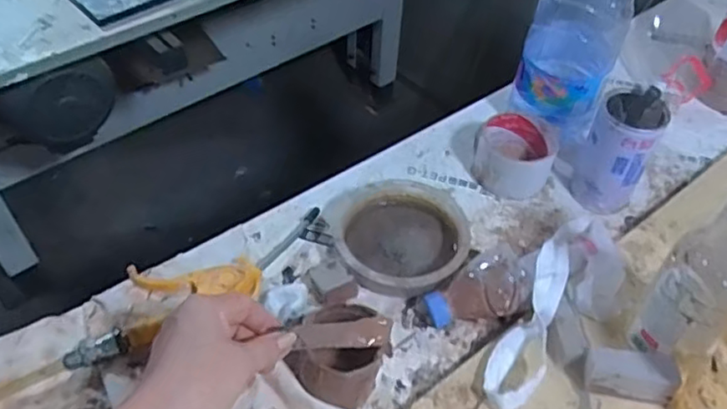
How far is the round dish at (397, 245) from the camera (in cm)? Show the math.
Edges: (330, 232), (471, 232)
True span ≈ 13.5 cm
Apparent span = 471 - 330 = 141 px
Focal length ≈ 640 px
Distance = focal length · true span / apparent span = 640 · 13.5 / 141 = 61.3 cm
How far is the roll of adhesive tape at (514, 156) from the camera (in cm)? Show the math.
Edges: (514, 112), (514, 200)
True span ≈ 9.6 cm
Apparent span = 200 - 112 = 88 px
Distance = focal length · true span / apparent span = 640 · 9.6 / 88 = 69.8 cm
